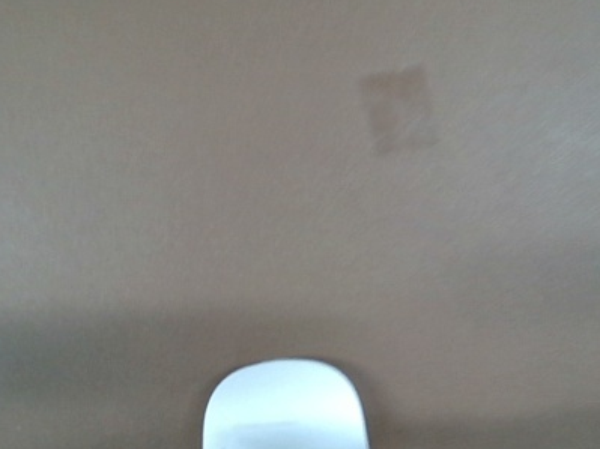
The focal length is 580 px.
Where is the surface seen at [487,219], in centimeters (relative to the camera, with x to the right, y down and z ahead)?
(6.9, -0.1, 21.3)

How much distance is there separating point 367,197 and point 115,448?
0.13 m

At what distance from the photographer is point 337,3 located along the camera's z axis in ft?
0.72

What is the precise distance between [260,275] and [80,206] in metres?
0.07

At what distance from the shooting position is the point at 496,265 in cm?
21.2

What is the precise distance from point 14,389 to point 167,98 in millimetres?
125

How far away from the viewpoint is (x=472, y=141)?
0.705 ft

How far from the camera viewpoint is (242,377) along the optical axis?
0.673 feet

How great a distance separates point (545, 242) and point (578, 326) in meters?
0.03

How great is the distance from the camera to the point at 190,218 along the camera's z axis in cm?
21.7

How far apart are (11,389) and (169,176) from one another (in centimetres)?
10.1

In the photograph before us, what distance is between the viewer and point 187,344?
21.5 centimetres

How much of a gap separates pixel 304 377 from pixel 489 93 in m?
0.12

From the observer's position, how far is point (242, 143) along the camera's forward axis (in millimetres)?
218

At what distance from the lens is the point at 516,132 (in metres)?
0.21

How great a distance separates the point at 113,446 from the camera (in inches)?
8.43

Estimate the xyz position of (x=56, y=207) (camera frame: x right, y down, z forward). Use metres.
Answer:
(-0.091, -0.006, 0.220)

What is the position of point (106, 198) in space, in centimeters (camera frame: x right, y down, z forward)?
(-7.2, -0.9, 21.9)
